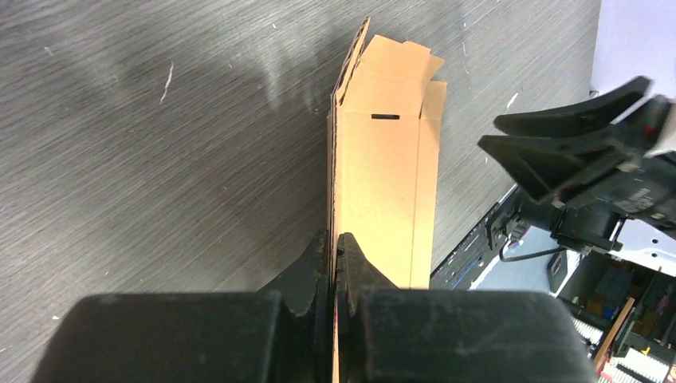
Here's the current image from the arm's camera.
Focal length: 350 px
Prompt: Please report the left/right offset of the small white scratch at (172, 61) from the gripper.
Response: left by 98 millimeters

Prompt: what's the side-to-side gap from the fingers to the cardboard box at (388, 99)
Response: right by 48 millimeters

Prompt: What distance along the pointing axis separates the jaws from the small white scratch at (172, 61)?
Response: 112 millimeters

Prompt: Is the cardboard box at (388, 99) beyond where the jaws end up after a 110 millimeters advance along their pointing direction? Write 1 for yes and 0 for no.
Response: 1

